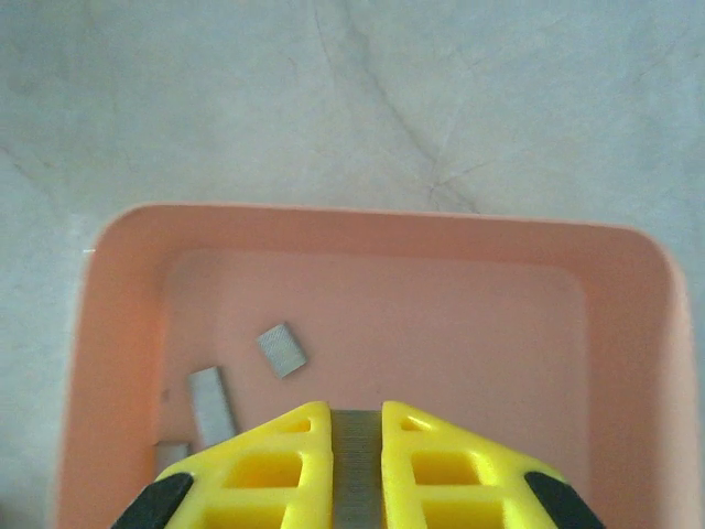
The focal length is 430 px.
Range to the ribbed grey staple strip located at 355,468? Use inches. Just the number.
3.3

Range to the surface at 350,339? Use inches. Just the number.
6.5

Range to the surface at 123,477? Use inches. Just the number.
5.7

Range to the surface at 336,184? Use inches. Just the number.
6.9

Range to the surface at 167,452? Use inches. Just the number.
6.2

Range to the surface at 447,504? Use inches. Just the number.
2.2

